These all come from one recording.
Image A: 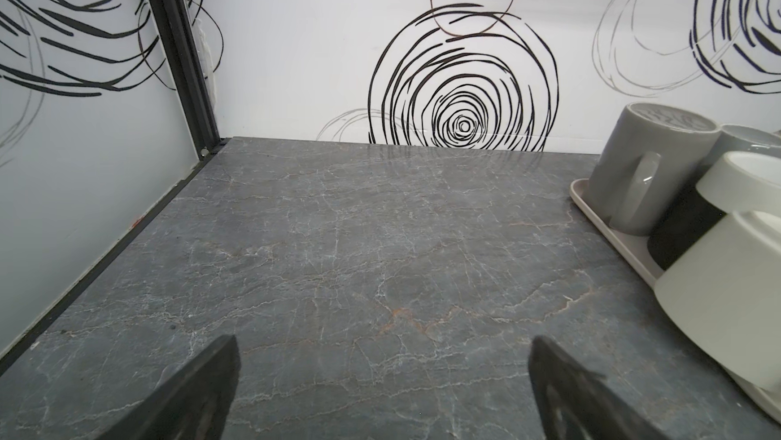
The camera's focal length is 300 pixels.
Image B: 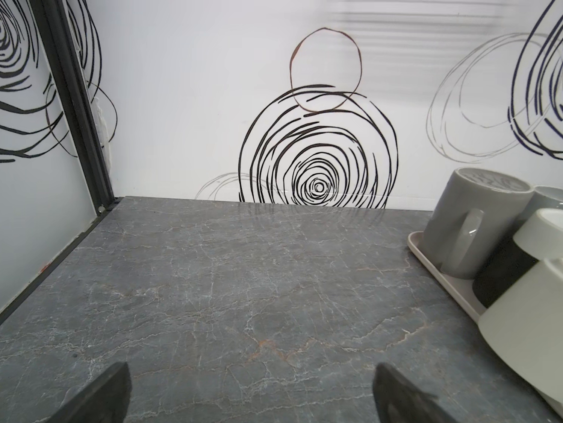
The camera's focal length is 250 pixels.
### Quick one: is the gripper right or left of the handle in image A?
left

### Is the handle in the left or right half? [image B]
right

